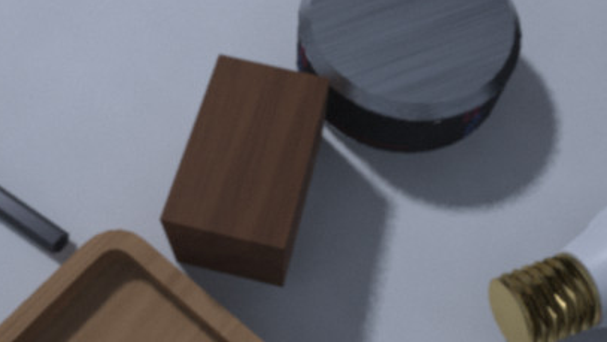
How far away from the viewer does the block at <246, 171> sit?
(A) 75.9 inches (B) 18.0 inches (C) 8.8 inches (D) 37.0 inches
(C)
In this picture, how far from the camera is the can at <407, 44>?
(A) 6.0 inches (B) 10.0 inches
(B)
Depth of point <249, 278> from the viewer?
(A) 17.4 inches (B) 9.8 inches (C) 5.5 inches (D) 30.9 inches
(B)
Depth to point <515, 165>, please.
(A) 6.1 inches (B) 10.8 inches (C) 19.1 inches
(B)
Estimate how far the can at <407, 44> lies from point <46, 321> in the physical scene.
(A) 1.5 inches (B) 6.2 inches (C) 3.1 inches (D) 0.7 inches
(B)
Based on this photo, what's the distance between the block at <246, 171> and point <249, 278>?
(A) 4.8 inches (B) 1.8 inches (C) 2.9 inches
(B)
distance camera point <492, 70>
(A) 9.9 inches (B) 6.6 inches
(A)
